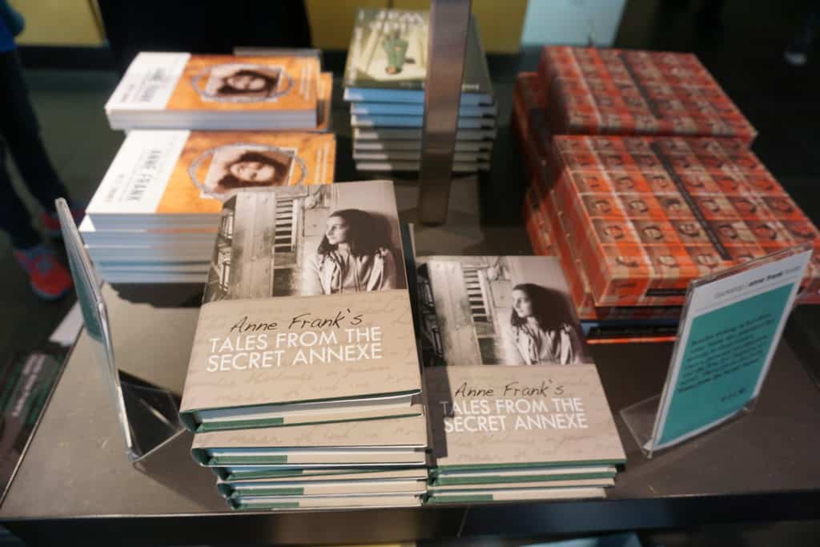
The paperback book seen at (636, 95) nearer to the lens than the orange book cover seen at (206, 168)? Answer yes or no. No
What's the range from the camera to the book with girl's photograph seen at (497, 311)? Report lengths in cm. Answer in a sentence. The book with girl's photograph seen at (497, 311) appears at a camera distance of 56.6 cm.
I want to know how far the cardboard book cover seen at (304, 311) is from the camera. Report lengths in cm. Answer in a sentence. The cardboard book cover seen at (304, 311) lies at roughly 47.9 cm from the camera.
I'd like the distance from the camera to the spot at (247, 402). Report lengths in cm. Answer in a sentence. The range from the camera to the spot at (247, 402) is 44.2 cm.
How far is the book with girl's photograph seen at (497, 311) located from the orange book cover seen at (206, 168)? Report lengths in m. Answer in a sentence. As the crow flies, the book with girl's photograph seen at (497, 311) to the orange book cover seen at (206, 168) is 0.255 m.
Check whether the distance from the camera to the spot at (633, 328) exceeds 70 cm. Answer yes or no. No
